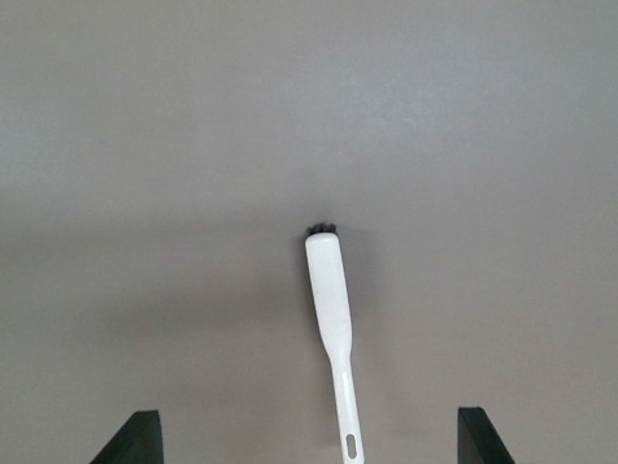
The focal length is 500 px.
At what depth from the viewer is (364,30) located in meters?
0.573

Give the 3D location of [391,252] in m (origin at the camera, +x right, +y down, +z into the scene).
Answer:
(0.102, 0.026, 0.617)

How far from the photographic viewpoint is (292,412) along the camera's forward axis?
2.158ft

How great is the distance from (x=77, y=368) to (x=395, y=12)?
585 mm

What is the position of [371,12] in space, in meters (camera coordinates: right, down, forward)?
(0.072, -0.251, 0.570)

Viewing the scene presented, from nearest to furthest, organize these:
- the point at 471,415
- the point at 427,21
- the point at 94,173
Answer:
the point at 471,415 → the point at 427,21 → the point at 94,173

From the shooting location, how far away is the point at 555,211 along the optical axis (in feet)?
1.972

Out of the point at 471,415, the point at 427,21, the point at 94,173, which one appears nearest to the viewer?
the point at 471,415

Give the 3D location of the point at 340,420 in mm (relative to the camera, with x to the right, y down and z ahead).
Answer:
(39, 227, 601)

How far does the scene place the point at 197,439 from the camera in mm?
667

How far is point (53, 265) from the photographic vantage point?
0.633m

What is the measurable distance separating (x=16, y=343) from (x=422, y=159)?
555 mm

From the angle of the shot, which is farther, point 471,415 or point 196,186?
point 196,186

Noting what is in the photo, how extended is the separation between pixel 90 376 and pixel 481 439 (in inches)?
25.04

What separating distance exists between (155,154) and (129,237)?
4.19 inches

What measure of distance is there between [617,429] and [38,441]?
77.1cm

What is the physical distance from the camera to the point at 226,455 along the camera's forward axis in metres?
0.671

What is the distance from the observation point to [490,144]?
0.590 meters

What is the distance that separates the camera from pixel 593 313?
622mm

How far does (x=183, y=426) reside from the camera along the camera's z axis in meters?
0.665

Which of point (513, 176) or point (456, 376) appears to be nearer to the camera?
point (513, 176)

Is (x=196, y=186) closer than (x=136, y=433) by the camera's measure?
No

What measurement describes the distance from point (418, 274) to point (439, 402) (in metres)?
0.176
